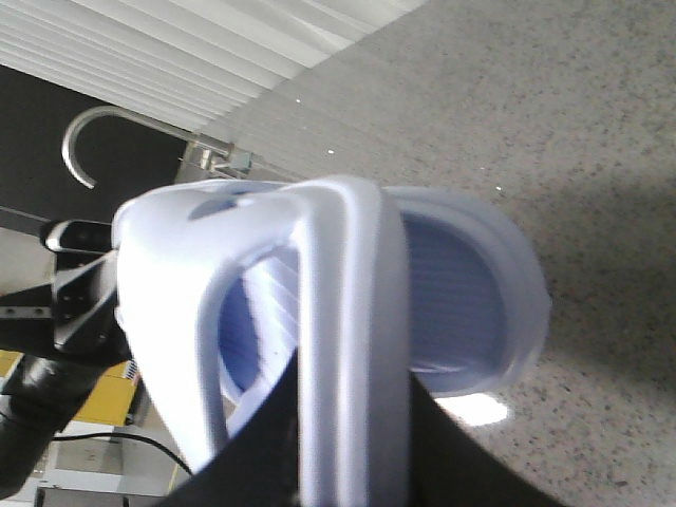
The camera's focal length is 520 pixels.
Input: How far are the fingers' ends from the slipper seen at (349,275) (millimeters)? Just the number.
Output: 42
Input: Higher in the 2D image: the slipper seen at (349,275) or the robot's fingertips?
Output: the slipper seen at (349,275)
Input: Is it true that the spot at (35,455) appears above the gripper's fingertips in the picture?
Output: no
